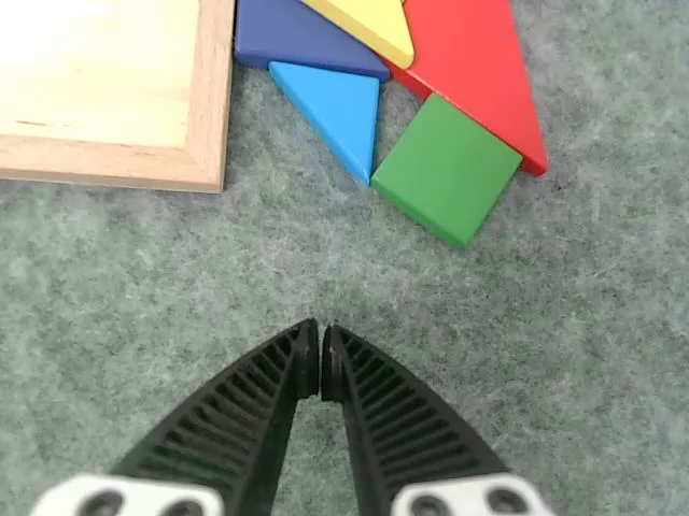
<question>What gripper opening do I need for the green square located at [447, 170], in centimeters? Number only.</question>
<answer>3.5</answer>
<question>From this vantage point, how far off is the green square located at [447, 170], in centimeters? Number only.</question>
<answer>14.4</answer>
